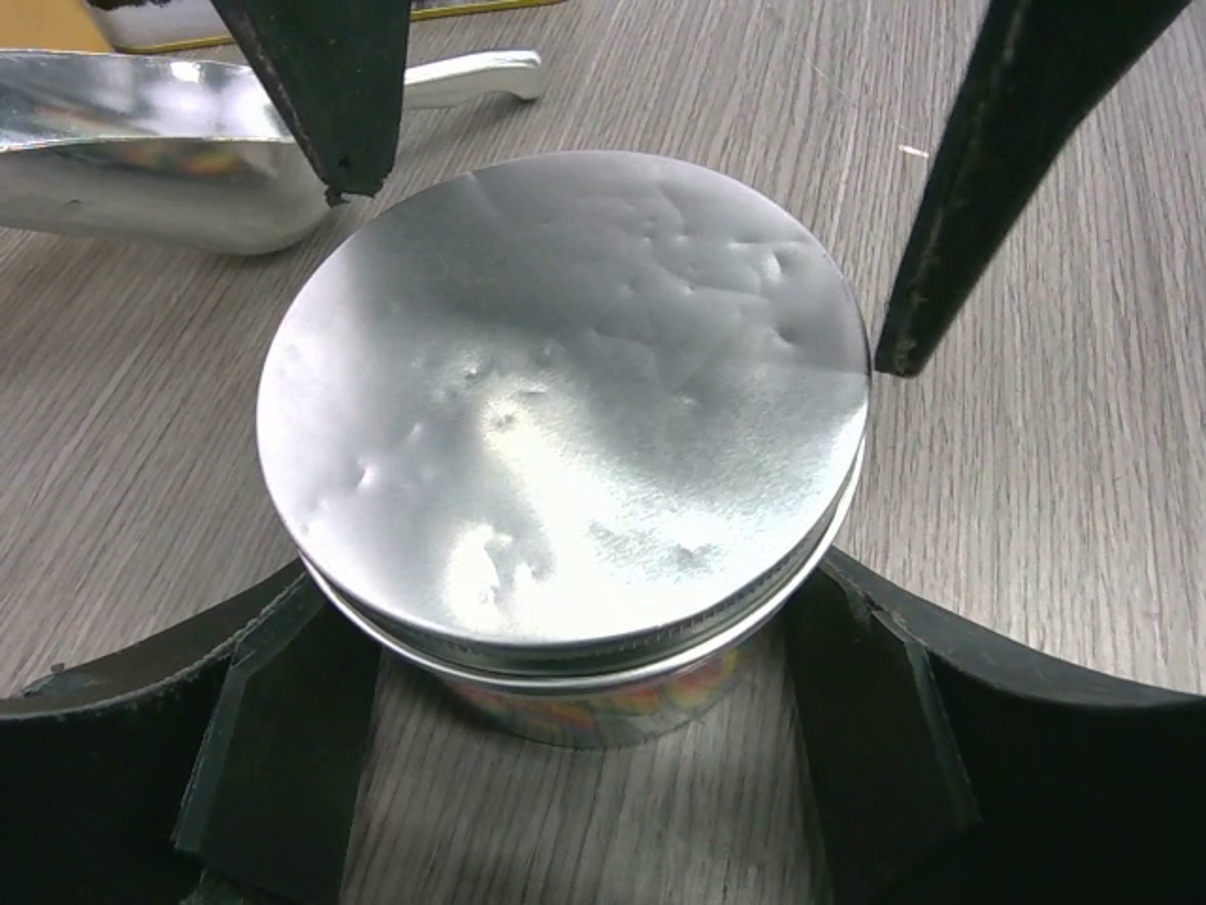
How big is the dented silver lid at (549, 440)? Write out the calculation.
Real size ≈ 8.3 cm
Edge pixels: (393, 651), (740, 184)
Size in pixels = sqrt((740 - 393)^2 + (651 - 184)^2) = 582 px
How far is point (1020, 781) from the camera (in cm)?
6.3
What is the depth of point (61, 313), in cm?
19.4
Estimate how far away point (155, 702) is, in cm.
6.5
